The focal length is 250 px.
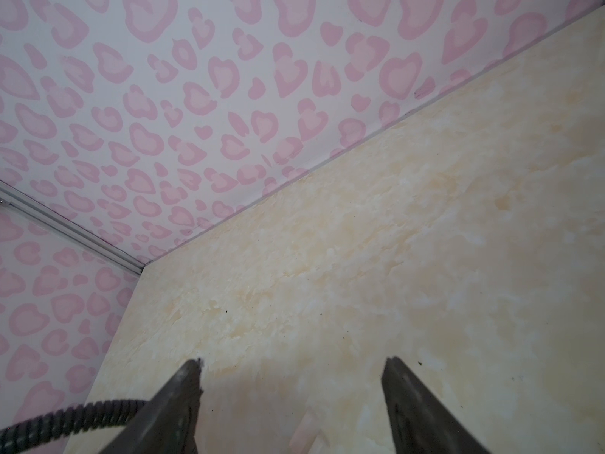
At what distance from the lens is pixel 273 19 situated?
1.348ft

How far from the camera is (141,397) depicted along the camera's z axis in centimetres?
45.9

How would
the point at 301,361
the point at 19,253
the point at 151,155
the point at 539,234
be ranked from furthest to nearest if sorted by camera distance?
the point at 19,253 > the point at 151,155 > the point at 301,361 > the point at 539,234

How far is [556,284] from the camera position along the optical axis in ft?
0.790

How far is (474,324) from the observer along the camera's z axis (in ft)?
0.841

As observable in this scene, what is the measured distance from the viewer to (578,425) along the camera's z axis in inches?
7.54

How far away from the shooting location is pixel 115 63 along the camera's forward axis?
44.5 cm

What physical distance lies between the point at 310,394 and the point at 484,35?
57.6 centimetres

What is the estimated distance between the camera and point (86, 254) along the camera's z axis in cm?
73.0

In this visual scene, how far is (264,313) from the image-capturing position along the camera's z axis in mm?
410

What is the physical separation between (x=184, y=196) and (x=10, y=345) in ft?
1.621

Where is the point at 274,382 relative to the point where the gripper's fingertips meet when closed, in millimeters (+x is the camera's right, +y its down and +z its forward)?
(-32, 142, 241)

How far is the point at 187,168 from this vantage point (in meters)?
0.594

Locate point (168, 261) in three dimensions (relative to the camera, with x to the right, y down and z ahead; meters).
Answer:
(-0.386, 0.094, 0.712)

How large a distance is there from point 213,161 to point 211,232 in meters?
0.181

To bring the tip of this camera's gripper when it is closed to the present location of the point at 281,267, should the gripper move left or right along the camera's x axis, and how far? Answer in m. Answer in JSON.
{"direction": "left", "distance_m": 0.031}

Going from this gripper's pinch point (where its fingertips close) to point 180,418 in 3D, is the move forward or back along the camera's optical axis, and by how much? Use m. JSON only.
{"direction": "back", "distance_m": 0.020}

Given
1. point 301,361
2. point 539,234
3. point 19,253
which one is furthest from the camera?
point 19,253

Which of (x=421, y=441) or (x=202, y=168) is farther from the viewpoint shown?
(x=202, y=168)

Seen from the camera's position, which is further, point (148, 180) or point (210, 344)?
point (148, 180)

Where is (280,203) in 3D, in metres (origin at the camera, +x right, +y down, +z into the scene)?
(-0.050, -0.047, 0.559)

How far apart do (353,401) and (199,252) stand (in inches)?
19.94

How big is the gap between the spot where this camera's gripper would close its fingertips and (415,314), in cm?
23.9

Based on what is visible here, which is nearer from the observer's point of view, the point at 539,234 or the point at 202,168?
the point at 539,234

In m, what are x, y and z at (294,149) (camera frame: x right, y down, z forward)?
(-0.019, -0.161, 0.569)

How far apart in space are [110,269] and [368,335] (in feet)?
2.736

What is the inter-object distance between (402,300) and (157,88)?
21.36 inches
